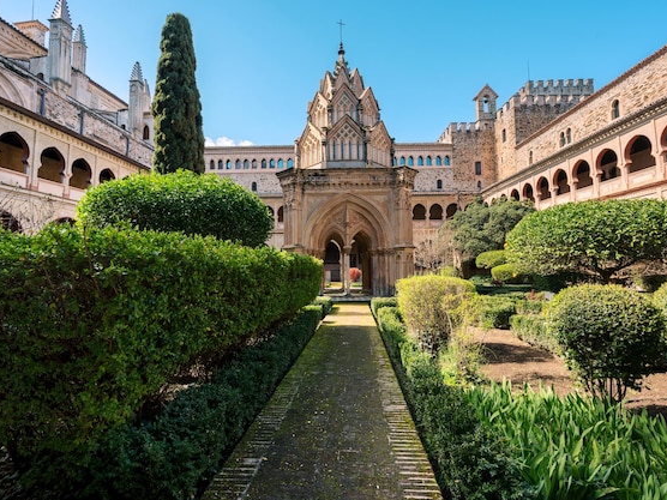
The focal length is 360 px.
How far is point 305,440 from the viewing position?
4415mm

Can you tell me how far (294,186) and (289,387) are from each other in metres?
16.8

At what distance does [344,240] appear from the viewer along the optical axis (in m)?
22.5

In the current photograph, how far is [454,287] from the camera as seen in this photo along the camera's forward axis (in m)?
8.11

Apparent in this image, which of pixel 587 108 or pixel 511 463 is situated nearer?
pixel 511 463

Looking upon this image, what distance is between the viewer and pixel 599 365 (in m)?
4.97

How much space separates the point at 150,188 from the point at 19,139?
60.1 feet

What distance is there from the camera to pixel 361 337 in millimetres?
11197

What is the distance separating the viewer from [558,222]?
12756mm

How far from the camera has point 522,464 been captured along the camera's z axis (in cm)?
257

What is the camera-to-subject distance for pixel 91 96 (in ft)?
107

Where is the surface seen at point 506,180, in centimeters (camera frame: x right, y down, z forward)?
(1652, -664, 3455)

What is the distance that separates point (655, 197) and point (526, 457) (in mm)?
22854

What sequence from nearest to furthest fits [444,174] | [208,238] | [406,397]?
[208,238], [406,397], [444,174]

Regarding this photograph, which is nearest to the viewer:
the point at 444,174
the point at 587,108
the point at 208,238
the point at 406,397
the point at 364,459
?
the point at 364,459

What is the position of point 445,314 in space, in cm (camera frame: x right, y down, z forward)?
(253, 146, 817)

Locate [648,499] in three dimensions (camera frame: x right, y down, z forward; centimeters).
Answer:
(192, 152, 221)

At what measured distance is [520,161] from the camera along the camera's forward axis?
38.7m

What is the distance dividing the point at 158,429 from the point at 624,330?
5.73m

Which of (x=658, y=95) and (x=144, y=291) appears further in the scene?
(x=658, y=95)

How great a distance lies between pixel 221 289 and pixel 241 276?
1.89 ft

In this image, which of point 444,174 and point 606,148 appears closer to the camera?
point 606,148

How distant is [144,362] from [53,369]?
2.14 feet
